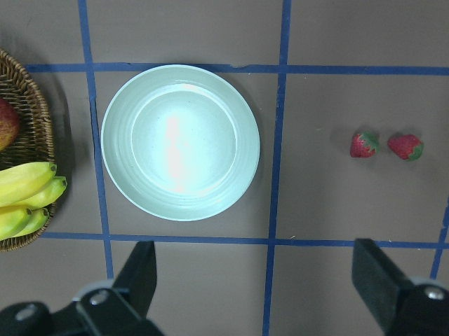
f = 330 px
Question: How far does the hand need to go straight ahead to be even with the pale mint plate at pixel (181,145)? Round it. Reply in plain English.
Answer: Depth-wise, along the approach, the pale mint plate at pixel (181,145) lies in front of the fingers by 27 centimeters.

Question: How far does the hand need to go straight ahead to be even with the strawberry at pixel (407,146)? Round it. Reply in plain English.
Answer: Depth-wise, along the approach, the strawberry at pixel (407,146) lies in front of the fingers by 25 centimeters.

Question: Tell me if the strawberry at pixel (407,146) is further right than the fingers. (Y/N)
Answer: Y

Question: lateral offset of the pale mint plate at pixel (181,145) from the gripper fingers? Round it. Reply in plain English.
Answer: Taken left-right from the claw, the pale mint plate at pixel (181,145) is located 8 centimeters to the left.

